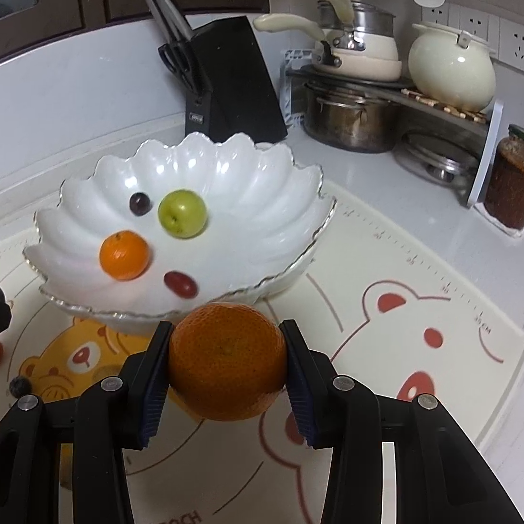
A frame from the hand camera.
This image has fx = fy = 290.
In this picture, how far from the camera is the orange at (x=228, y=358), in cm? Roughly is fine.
The estimated depth of the orange at (x=228, y=358) from the camera is 9 centimetres.
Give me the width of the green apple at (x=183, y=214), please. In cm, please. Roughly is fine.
To grasp the green apple at (x=183, y=214), the gripper must open about 5 centimetres.
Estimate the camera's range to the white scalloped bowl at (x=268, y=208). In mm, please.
The depth of the white scalloped bowl at (x=268, y=208) is 318 millimetres.
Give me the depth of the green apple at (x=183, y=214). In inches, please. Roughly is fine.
The green apple at (x=183, y=214) lies at roughly 11 inches from the camera.
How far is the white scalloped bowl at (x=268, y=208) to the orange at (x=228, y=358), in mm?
The actual distance between the white scalloped bowl at (x=268, y=208) and the orange at (x=228, y=358) is close to 246 millimetres.
